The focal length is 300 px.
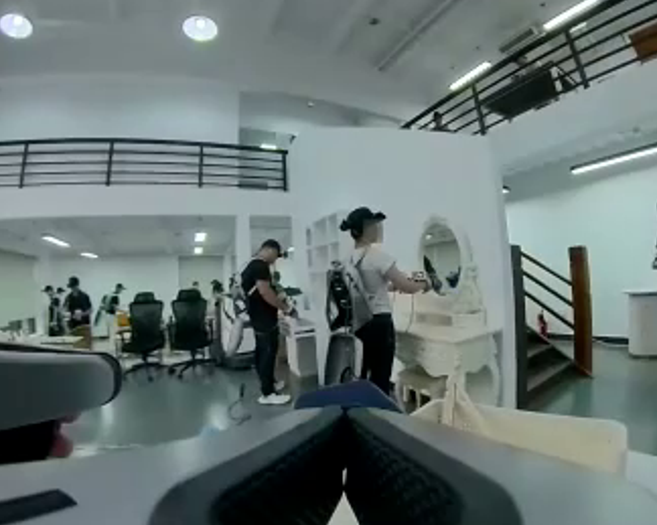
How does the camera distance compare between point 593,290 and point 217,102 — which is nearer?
point 593,290

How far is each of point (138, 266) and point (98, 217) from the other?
2.376m

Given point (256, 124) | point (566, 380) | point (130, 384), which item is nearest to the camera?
point (566, 380)

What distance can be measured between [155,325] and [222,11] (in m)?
5.199

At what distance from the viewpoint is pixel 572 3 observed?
3.759 metres

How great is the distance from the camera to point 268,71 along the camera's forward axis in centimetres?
514.8

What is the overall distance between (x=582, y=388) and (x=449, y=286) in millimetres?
1739

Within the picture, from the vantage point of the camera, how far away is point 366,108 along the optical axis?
597.2 cm

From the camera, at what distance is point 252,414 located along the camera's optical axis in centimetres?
259.7

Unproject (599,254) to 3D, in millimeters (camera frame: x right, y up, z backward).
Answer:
(3569, 83, -3192)

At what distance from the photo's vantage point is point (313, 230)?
3.747 meters

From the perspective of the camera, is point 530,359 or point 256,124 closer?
point 530,359

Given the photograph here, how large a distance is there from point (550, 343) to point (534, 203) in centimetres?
228.5

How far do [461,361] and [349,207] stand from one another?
6.848 ft

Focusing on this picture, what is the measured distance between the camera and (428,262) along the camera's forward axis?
8.082 ft

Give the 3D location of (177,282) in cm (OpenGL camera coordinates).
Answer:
(-344.7, -47.4, -664.7)

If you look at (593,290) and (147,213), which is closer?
(593,290)

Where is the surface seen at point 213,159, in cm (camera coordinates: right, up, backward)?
(-192.8, 171.2, -481.8)

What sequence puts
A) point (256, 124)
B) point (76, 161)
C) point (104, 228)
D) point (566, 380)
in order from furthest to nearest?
point (256, 124)
point (104, 228)
point (76, 161)
point (566, 380)

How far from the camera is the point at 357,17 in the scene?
15.451 ft

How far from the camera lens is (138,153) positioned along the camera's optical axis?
4.359 meters

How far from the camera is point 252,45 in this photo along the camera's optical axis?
4.978m

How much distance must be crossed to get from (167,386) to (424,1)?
23.753ft
